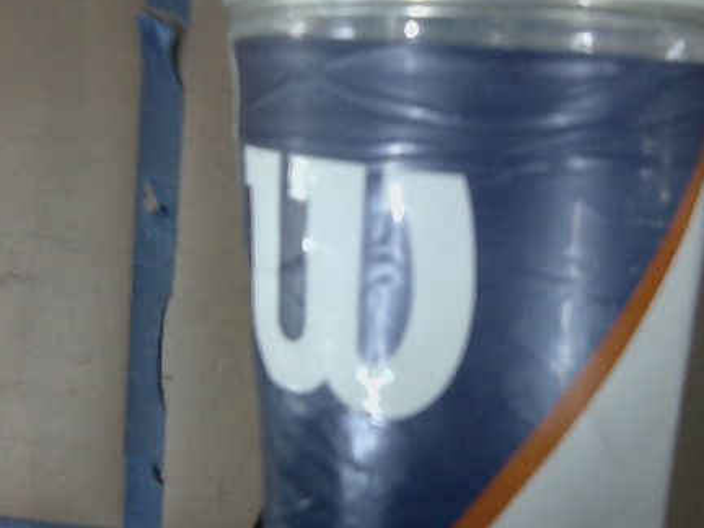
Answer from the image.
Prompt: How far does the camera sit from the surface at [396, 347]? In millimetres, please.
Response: 95 millimetres

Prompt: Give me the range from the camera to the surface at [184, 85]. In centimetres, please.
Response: 17.2 centimetres

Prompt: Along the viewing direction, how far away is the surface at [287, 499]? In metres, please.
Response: 0.108 metres

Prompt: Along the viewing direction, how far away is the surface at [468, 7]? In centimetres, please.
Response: 8.7 centimetres

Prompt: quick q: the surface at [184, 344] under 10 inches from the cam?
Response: yes

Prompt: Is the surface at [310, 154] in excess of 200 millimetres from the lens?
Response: no

